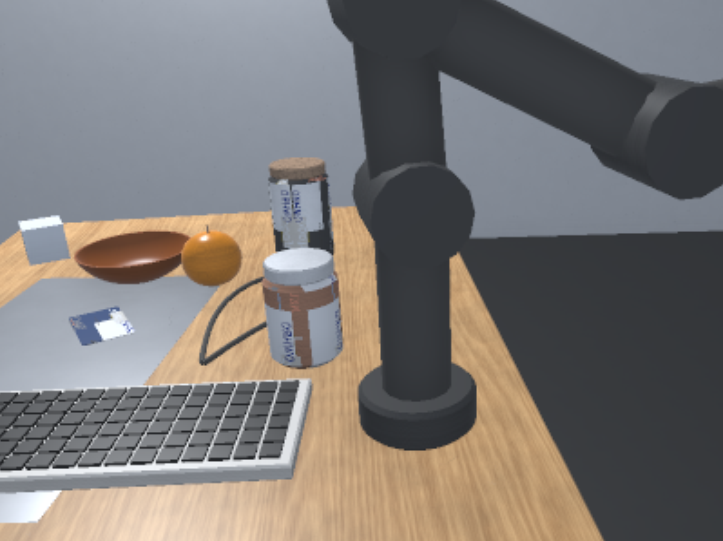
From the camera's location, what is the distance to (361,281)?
90.3 centimetres

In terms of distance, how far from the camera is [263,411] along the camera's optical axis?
60.0 centimetres

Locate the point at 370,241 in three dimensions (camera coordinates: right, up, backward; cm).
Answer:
(1.6, 4.3, -104.7)

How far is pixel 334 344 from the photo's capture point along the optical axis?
69.9 cm

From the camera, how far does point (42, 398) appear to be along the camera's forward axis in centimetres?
64.8

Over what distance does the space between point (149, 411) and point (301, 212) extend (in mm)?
384

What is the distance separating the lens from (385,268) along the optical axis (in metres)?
0.53

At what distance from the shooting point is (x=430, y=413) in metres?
0.55

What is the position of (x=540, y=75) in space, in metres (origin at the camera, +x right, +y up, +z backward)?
(0.118, 0.128, -0.455)

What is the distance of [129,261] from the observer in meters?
1.00

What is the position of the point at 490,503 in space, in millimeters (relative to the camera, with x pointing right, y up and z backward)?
(92, -166, -494)

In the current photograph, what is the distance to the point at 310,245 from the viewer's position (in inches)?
37.37

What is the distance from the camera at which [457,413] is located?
1.817 ft

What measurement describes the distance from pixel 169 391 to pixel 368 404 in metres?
0.19
